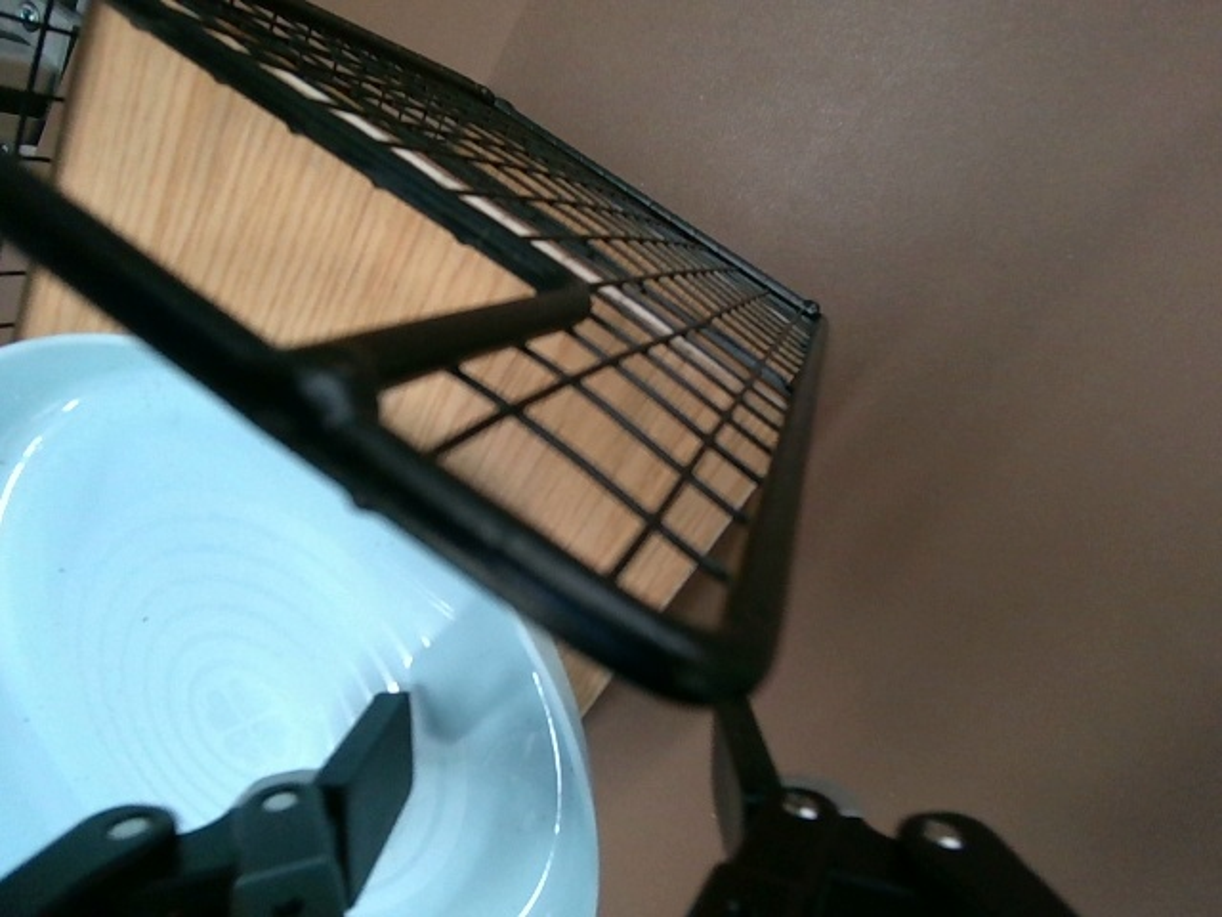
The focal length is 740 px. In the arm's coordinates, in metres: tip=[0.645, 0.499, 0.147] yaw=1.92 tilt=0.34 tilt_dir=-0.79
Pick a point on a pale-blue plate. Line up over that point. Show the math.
Pale-blue plate: at (230, 633)
Going straight down, the gripper lands at: (567, 730)
Error right in the picture ≈ -0.073 m
Error up in the picture ≈ 0.020 m
Picture right, in the arm's axes = (cos(yaw), sin(yaw)) = (cos(1.92), sin(1.92)) = (-0.342, 0.940)
Picture up, in the arm's axes = (-sin(yaw), cos(yaw)) = (-0.940, -0.342)
Move = error right · picture right + error up · picture up = -0.073 · (-0.342, 0.940) + 0.020 · (-0.940, -0.342) = (0.006, -0.075) m
New position = tip + move = (0.645, 0.499) + (0.006, -0.075) = (0.651, 0.424) m
Length of the move = √(0.006² + (-0.075)²) = 0.075 m
Lined up before the move (within 0.02 m)? 0.075 ≥ 0.02, so no
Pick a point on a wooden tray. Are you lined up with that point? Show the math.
Wooden tray: at (230, 209)
Going straight down, the gripper lands at: (567, 730)
Error right in the picture ≈ -0.062 m
Error up in the picture ≈ 0.111 m
Picture right, in the arm's axes = (cos(yaw), sin(yaw)) = (cos(1.92), sin(1.92)) = (-0.342, 0.940)
Picture up, in the arm's axes = (-sin(yaw), cos(yaw)) = (-0.940, -0.342)
Move = error right · picture right + error up · picture up = -0.062 · (-0.342, 0.940) + 0.111 · (-0.940, -0.342) = (-0.083, -0.096) m
New position = tip + move = (0.645, 0.499) + (-0.083, -0.096) = (0.562, 0.403) m
Length of the move = √((-0.083)² + (-0.096)²) = 0.127 m
Lined up (within 0.02 m)? 0.127 ≥ 0.02, so no
